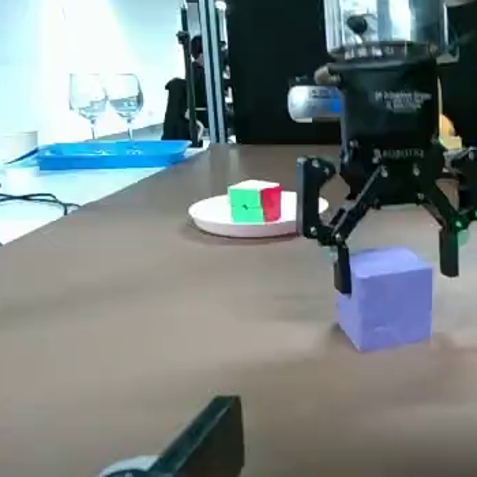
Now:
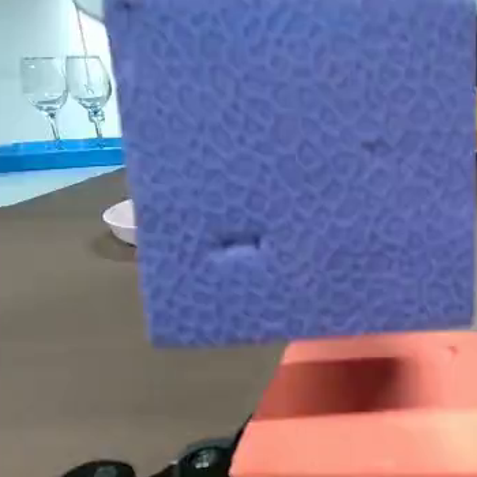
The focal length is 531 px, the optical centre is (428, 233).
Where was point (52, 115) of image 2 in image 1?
[93, 121]
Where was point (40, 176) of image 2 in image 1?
[93, 174]
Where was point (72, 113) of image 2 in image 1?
[109, 120]
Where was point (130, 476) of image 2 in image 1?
on the gripper
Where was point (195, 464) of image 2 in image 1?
on the gripper
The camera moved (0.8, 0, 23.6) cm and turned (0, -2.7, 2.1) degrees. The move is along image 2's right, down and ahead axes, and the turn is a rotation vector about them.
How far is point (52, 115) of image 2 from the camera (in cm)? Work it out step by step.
Match in image 1: (93, 121)
Lens distortion: too large to triangulate
Depth by eye ≈ 107.6 cm
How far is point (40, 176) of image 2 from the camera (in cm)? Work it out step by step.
Match in image 1: (93, 174)
Lens distortion: too large to triangulate
Depth by eye ≈ 85.3 cm
